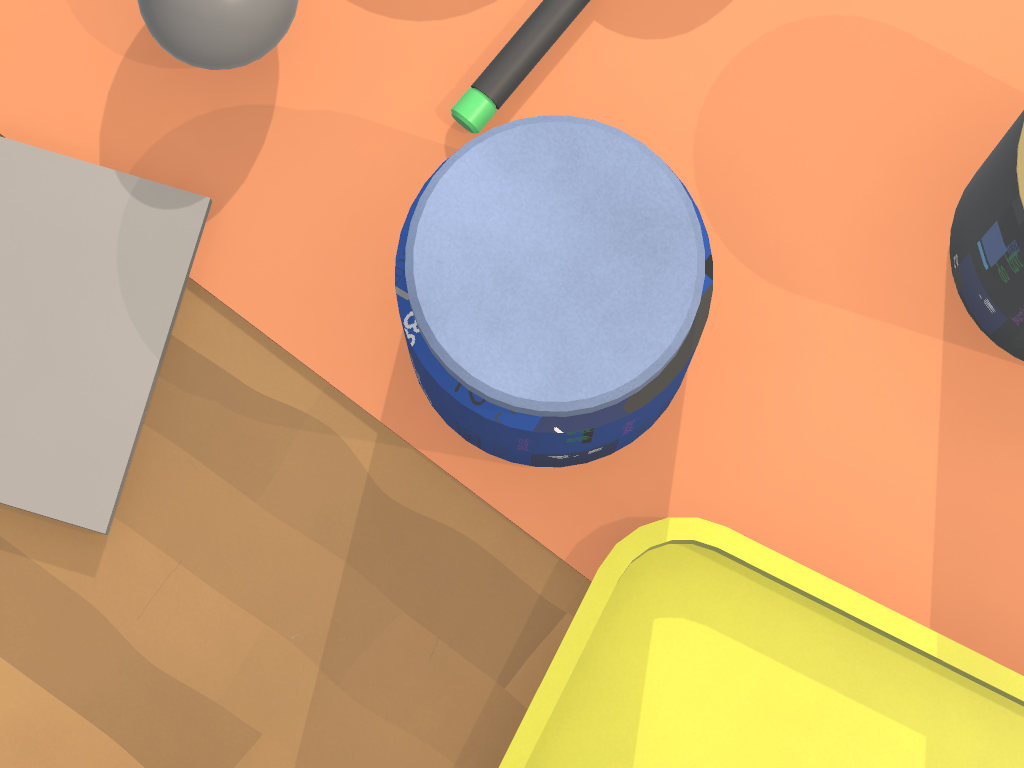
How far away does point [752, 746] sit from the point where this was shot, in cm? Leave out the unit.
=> 82.1
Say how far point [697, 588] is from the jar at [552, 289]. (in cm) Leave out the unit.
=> 13.0
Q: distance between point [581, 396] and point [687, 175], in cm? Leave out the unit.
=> 13.5
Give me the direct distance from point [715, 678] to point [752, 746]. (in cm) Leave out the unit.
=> 2.0
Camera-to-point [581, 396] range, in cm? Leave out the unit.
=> 72.6
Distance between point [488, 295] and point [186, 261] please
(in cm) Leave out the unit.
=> 13.4
